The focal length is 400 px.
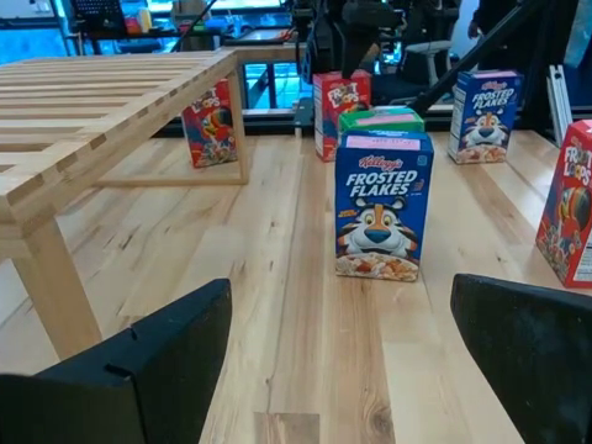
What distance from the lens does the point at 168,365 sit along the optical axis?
71 millimetres

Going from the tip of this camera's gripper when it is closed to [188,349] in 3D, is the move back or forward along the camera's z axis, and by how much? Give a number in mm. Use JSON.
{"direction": "back", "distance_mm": 30}

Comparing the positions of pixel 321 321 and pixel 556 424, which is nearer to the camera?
pixel 556 424

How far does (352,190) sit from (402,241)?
0.064 m

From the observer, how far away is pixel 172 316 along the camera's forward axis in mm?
82

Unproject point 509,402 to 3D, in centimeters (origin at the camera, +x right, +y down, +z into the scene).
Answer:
(4.4, 3.7, 8.1)

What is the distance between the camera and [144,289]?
375 mm

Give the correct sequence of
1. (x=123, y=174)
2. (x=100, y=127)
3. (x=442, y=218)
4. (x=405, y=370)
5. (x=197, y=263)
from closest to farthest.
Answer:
(x=100, y=127)
(x=405, y=370)
(x=197, y=263)
(x=442, y=218)
(x=123, y=174)

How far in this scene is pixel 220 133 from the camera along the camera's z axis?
24.08 inches

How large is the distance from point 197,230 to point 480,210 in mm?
337

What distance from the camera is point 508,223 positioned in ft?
1.466

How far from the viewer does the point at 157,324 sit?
78 millimetres

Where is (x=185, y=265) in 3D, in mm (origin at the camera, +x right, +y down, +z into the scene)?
(-111, 44, 404)

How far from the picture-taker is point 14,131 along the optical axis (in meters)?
0.219

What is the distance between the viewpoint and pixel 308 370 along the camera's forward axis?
0.284 m

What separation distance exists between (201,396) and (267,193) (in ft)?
1.524

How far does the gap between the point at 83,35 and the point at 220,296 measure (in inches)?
138.58

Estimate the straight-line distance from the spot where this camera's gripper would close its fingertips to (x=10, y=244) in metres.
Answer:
0.132

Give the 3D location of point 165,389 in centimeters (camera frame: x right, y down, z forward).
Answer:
(-2.3, 3.0, 7.0)

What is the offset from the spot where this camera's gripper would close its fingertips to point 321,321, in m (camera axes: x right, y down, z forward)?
(0.009, 0.062, 0.219)

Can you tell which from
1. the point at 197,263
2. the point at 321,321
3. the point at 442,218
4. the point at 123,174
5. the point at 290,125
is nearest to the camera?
the point at 321,321

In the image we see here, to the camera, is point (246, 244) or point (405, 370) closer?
point (405, 370)

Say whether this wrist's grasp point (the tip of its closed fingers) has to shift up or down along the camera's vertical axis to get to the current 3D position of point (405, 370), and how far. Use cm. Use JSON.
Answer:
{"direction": "down", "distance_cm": 8.5}

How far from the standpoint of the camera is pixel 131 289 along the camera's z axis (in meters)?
0.376

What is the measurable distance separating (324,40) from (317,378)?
509 millimetres

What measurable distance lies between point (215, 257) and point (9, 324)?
0.185 metres

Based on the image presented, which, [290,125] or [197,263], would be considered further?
[290,125]
